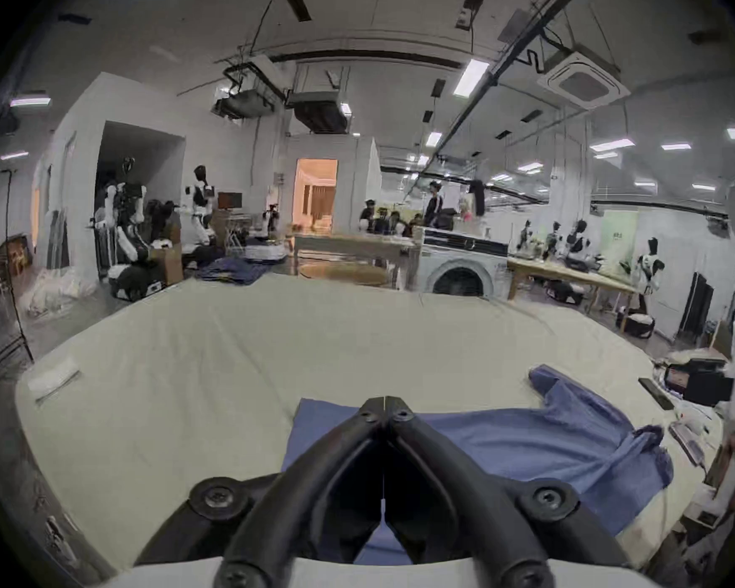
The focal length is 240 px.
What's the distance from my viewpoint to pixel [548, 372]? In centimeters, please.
41.8cm
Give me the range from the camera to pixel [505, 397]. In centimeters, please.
38.9cm
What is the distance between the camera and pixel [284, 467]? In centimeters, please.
23.3cm
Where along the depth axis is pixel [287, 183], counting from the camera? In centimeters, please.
585.8cm
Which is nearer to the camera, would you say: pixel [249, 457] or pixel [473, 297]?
Pixel [249, 457]
